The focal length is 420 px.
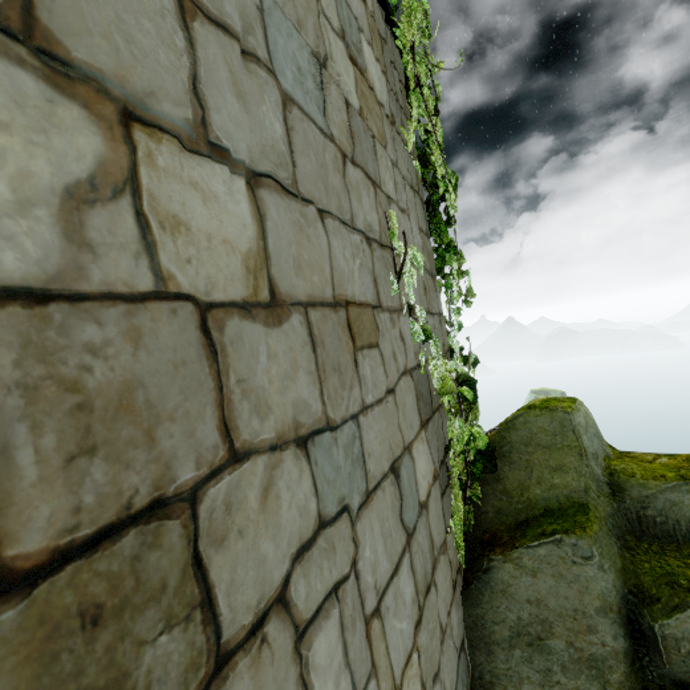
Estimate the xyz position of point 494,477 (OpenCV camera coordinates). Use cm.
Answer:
(112, 99, 313)

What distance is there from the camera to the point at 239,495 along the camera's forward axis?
894mm

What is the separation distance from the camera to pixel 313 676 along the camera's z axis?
1016 millimetres

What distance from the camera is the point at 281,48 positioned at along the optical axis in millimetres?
1502

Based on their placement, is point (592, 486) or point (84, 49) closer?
point (84, 49)

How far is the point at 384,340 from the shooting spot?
6.83 ft

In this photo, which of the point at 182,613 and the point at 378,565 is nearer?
the point at 182,613

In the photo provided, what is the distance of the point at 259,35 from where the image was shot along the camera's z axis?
1.35m

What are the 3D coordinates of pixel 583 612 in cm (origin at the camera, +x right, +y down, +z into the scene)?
(142, 160, 245)

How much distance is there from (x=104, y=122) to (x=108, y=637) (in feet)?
2.62

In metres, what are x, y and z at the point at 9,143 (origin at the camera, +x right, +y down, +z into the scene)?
(-0.45, -0.27, 0.58)

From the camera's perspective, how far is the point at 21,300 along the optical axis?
56 cm

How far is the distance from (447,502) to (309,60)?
2.64m

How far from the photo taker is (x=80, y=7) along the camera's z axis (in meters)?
0.74

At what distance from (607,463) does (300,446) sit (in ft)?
9.03

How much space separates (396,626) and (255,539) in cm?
103

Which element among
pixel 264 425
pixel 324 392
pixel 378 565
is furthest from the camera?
pixel 378 565

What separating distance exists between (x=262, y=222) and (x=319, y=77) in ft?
3.29

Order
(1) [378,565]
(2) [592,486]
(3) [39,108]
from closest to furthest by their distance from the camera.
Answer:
1. (3) [39,108]
2. (1) [378,565]
3. (2) [592,486]

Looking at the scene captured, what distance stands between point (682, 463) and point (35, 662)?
3.69 metres

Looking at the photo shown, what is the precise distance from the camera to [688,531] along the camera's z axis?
2.61 meters

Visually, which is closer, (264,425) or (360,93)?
(264,425)

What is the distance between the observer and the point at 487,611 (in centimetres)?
270
